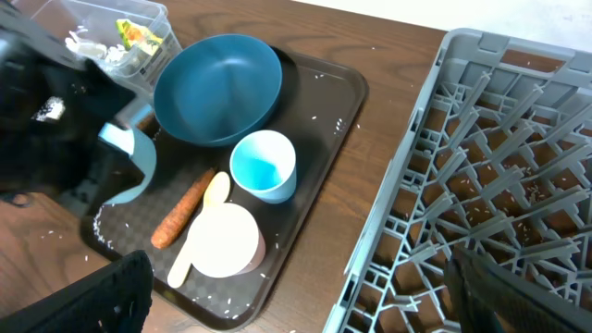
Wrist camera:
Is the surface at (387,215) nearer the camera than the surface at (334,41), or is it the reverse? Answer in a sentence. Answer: I'd say the surface at (387,215).
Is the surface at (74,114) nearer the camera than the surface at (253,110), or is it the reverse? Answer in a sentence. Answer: I'd say the surface at (74,114).
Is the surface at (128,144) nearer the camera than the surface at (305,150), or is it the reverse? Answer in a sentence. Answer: I'd say the surface at (128,144).
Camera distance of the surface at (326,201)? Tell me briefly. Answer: 0.401 metres, roughly.
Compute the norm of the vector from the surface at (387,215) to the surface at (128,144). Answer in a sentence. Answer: It comes to 0.277 metres.
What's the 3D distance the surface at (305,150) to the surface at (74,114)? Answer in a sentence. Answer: I'd say 0.274 metres.
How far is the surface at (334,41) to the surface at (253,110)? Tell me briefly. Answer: Estimated: 0.187 metres.
